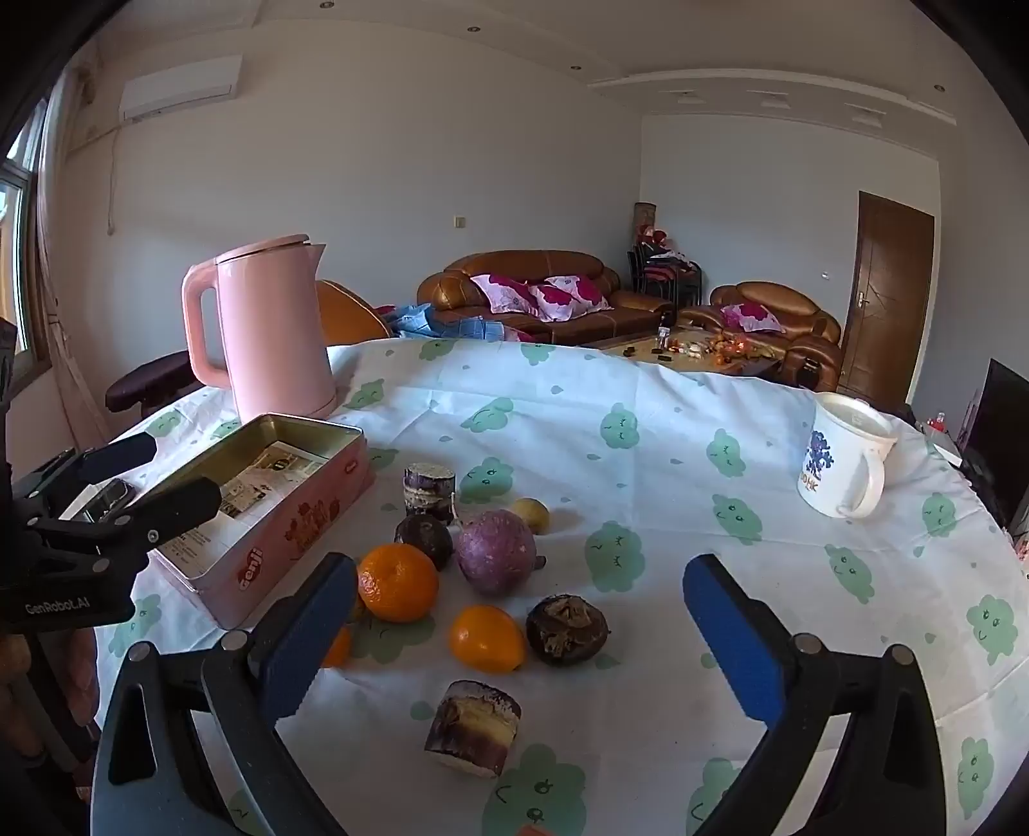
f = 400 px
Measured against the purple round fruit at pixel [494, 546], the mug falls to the right in the image.
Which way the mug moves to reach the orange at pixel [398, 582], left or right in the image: left.
